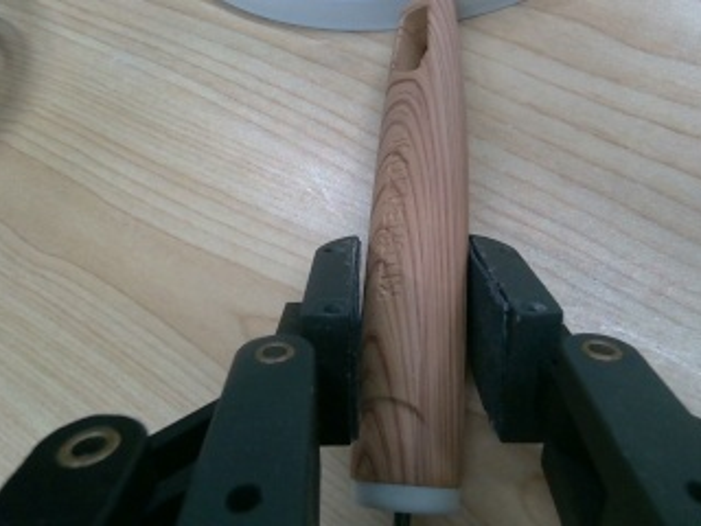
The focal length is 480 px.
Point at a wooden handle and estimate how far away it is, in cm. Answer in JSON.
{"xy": [406, 448], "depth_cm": 7.7}
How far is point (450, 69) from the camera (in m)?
0.10
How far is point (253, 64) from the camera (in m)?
0.14
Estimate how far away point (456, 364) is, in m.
0.08
